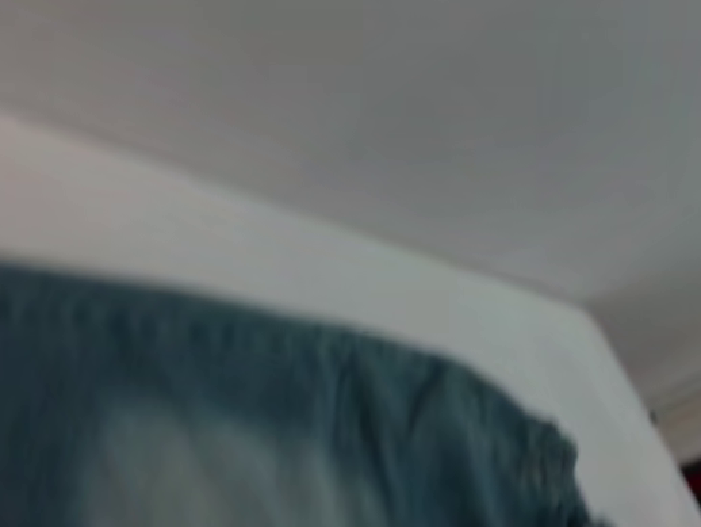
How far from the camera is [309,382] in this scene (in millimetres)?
442

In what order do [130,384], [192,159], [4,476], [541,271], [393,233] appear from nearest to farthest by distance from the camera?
1. [4,476]
2. [130,384]
3. [192,159]
4. [393,233]
5. [541,271]

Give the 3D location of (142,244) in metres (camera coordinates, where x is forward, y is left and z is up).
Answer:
(0.412, 0.104, 0.009)

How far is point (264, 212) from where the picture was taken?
51.6 centimetres

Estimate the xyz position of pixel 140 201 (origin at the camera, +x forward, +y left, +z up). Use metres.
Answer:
(0.432, 0.110, 0.032)

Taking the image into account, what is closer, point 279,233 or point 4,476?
point 4,476

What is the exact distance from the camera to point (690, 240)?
773 mm

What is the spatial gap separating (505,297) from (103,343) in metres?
0.462

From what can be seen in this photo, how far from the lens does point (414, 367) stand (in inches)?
21.06

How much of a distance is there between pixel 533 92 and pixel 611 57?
0.155 feet

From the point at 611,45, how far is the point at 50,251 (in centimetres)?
32.4

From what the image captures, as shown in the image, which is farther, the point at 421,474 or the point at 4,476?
the point at 421,474

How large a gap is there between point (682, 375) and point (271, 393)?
3.000ft

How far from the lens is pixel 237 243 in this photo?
1.558 ft

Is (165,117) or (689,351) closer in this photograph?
(165,117)

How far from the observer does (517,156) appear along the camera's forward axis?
21.82 inches

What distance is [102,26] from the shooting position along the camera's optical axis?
1.191 feet

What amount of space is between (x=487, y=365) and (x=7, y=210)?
1.269ft

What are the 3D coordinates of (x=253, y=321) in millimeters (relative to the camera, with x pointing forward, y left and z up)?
(436, 51, -31)

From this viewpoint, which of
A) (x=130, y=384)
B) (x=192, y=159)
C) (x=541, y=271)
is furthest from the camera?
(x=541, y=271)

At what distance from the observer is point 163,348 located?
37.5 centimetres

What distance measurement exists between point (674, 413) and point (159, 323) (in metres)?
1.136

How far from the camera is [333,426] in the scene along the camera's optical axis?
0.437 metres
